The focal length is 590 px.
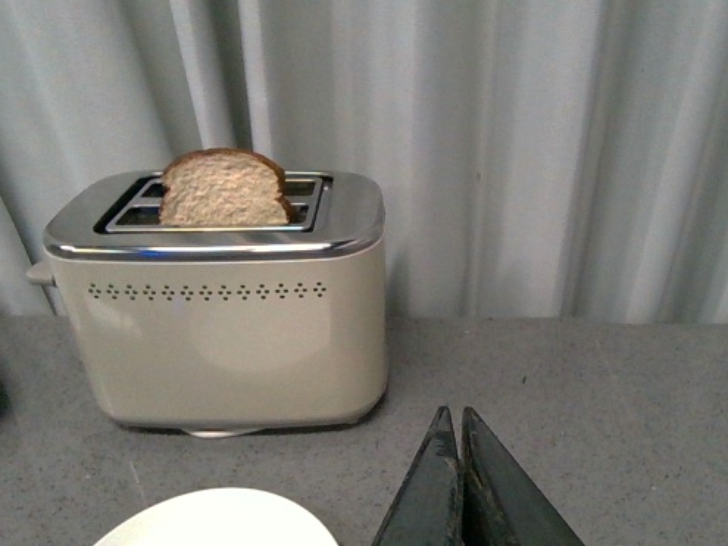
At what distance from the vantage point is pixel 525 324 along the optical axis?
0.638m

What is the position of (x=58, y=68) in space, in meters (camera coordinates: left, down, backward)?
(0.272, -0.182, -0.537)

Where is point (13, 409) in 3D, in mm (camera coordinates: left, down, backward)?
(318, 125, -541)

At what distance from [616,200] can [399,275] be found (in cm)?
24.5

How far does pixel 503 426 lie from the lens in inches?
19.52

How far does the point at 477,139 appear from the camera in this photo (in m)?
0.598

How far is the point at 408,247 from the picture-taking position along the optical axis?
620 millimetres

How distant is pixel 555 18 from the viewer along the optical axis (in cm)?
50.3

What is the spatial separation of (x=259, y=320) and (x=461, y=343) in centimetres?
25.5

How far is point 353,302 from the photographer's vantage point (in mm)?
435

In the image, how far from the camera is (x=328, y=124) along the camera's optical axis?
61.2 centimetres

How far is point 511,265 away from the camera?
642mm

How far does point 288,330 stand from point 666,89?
0.411 m

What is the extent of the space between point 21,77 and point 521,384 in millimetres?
556

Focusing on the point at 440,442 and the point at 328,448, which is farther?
the point at 328,448

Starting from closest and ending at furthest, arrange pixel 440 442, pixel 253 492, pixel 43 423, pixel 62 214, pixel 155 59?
pixel 440 442 → pixel 253 492 → pixel 62 214 → pixel 43 423 → pixel 155 59

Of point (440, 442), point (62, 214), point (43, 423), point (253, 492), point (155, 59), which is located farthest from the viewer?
point (155, 59)

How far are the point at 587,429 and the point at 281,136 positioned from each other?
396mm

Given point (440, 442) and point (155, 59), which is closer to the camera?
point (440, 442)

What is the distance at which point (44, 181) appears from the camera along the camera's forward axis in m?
0.633

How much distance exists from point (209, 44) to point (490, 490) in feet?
1.805

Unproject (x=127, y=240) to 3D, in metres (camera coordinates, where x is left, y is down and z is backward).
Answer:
(0.163, -0.022, -0.413)
